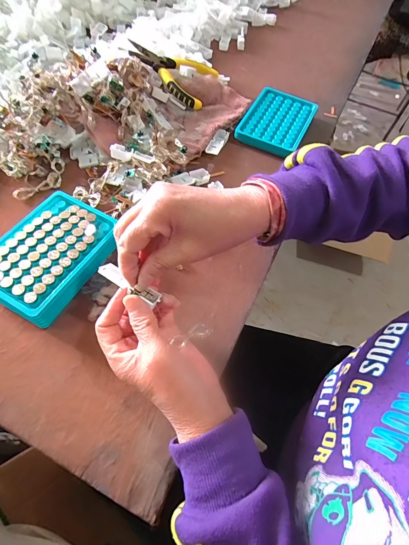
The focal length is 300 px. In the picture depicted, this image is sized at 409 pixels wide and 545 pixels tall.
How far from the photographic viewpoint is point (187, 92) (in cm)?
47.1

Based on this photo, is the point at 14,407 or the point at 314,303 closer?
the point at 14,407

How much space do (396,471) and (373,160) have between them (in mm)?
239

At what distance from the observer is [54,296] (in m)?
0.29

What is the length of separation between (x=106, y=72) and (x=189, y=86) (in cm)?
13.5

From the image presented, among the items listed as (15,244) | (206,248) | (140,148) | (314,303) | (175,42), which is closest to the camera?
(206,248)

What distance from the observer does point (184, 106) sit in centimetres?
47.8

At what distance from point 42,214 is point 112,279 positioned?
0.477 feet

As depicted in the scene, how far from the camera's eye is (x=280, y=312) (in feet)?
3.64

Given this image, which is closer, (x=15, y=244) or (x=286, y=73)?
(x=15, y=244)

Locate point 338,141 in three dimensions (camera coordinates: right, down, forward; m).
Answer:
(0.690, -0.673, 1.528)

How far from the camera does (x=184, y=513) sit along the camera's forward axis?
0.22 m

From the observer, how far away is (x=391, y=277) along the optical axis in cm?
117.5

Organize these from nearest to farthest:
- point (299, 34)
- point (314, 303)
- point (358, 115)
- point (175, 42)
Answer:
1. point (175, 42)
2. point (299, 34)
3. point (314, 303)
4. point (358, 115)

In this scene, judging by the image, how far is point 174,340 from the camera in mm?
271

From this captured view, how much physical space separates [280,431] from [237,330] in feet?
0.88

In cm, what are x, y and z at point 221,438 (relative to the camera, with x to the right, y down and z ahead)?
(1.3, 12.8, 22.8)

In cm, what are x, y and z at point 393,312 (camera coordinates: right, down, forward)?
(73.0, 15.5, 115.0)

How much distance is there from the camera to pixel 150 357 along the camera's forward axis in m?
0.23

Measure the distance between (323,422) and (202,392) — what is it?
12.5 centimetres

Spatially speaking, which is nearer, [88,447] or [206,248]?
[206,248]

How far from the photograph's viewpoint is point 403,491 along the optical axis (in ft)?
0.51

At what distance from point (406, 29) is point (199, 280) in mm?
1634
